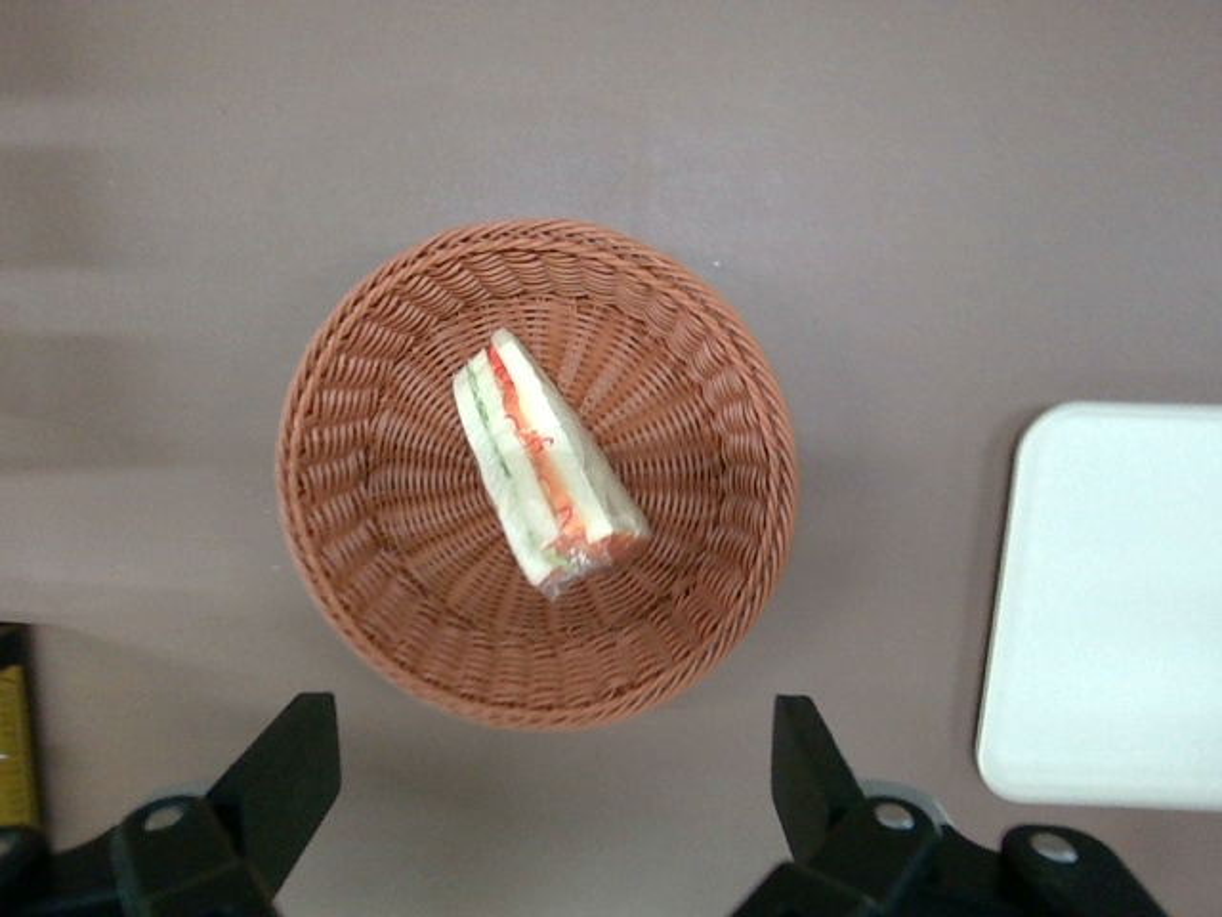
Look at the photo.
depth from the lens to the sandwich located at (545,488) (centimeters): 35.7
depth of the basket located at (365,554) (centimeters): 45.6
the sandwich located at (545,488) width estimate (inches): 2.3
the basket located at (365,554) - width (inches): 11.4
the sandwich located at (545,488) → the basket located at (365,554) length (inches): 6.4
